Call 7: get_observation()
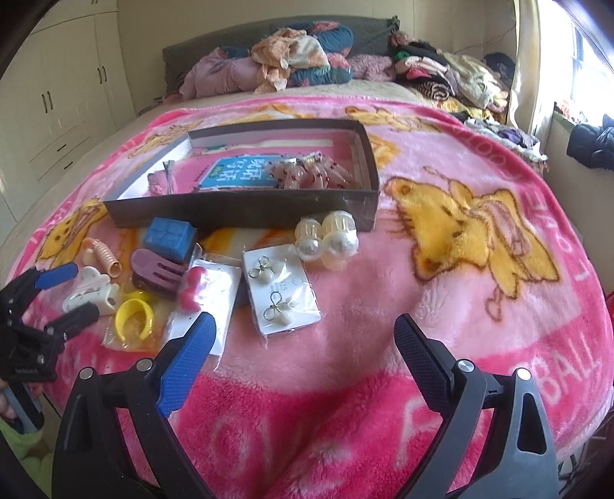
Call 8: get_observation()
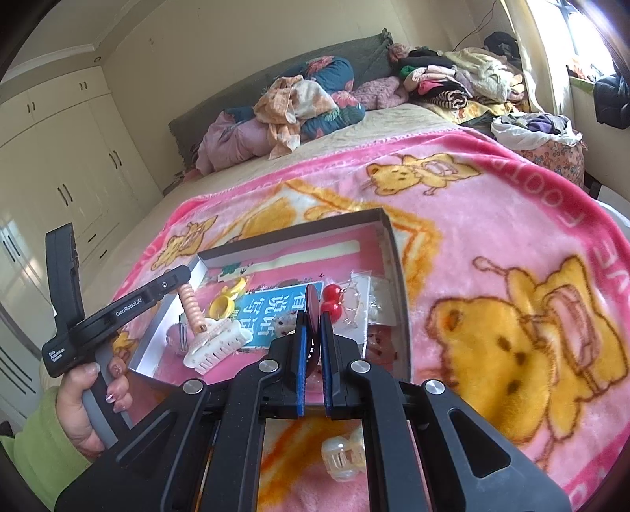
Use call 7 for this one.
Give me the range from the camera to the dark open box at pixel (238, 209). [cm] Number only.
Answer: 19
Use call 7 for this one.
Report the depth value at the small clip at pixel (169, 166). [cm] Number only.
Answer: 24
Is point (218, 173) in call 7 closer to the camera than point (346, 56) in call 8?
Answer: Yes
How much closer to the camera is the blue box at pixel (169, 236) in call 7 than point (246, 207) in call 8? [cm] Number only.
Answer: 39
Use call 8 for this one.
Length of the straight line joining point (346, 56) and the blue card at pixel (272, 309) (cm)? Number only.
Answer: 199
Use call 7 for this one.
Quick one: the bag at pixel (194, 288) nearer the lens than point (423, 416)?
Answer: No
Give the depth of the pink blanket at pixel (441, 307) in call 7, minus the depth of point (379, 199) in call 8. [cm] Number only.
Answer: -25
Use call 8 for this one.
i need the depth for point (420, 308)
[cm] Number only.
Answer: 20
